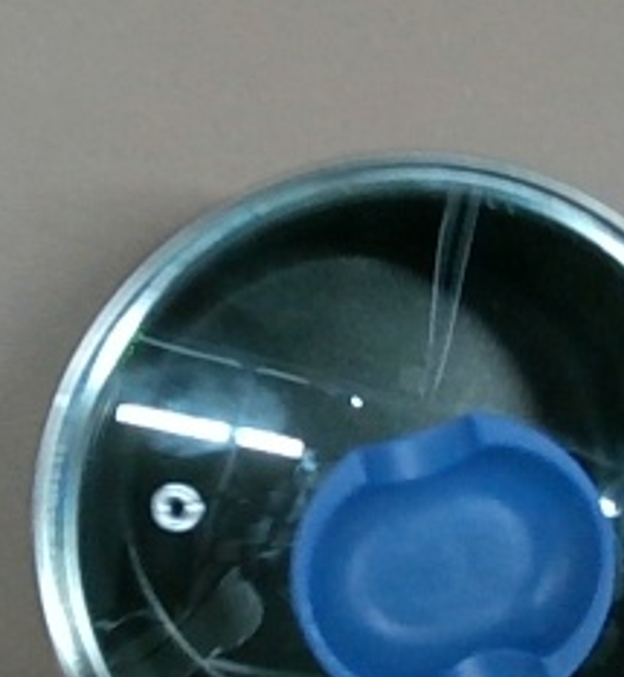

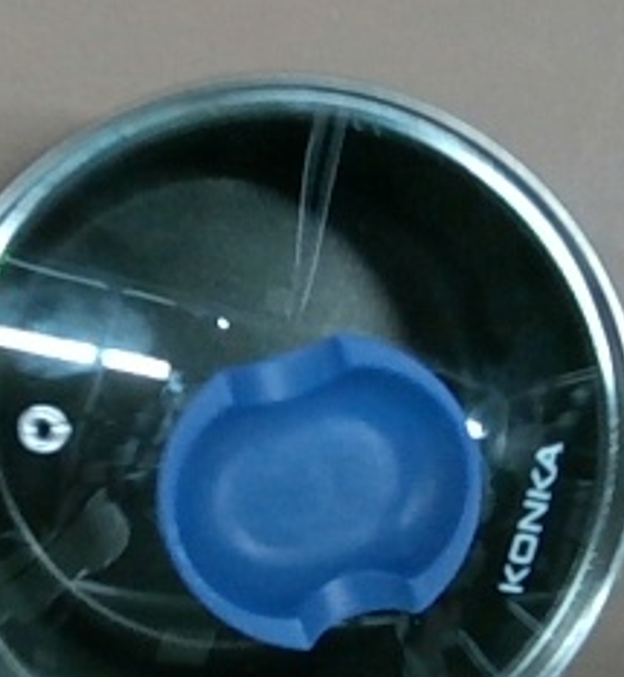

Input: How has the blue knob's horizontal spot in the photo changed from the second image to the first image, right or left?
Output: right
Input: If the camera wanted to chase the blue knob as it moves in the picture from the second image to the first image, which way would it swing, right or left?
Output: right
